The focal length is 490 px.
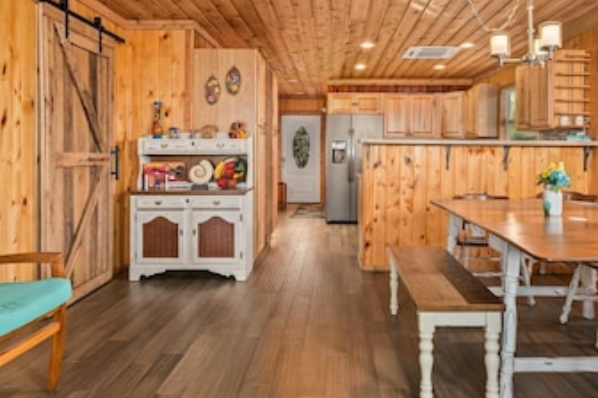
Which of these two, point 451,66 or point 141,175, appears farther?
point 451,66

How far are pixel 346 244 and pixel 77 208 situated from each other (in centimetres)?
334

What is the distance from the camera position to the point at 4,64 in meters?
3.08

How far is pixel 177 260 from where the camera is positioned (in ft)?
14.6

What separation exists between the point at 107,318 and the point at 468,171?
11.0 feet

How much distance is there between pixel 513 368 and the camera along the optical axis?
2.13 metres

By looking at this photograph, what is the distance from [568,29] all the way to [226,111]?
3.56 metres

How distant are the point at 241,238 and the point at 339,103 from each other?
15.2 feet

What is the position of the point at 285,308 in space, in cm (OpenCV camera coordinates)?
(-9, 78, 363)

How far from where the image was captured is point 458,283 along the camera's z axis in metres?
2.49

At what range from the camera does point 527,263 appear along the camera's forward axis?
13.2 feet

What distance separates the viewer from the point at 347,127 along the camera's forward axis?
8.19 meters

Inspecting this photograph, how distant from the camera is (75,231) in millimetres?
3958

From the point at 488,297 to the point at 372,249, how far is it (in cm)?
254

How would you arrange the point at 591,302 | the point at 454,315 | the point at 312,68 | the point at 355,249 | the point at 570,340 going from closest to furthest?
the point at 454,315 → the point at 570,340 → the point at 591,302 → the point at 355,249 → the point at 312,68

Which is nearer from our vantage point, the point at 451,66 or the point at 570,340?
the point at 570,340

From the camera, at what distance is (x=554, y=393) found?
2.29 meters

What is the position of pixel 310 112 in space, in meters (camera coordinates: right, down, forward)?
(0.28, -1.91, 10.62)

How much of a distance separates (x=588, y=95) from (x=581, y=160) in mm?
624

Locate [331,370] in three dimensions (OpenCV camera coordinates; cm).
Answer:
(18, 87, 257)

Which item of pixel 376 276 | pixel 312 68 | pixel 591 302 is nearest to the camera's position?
pixel 591 302

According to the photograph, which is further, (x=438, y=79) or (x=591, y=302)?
(x=438, y=79)

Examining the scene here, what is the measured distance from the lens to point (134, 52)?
478 centimetres
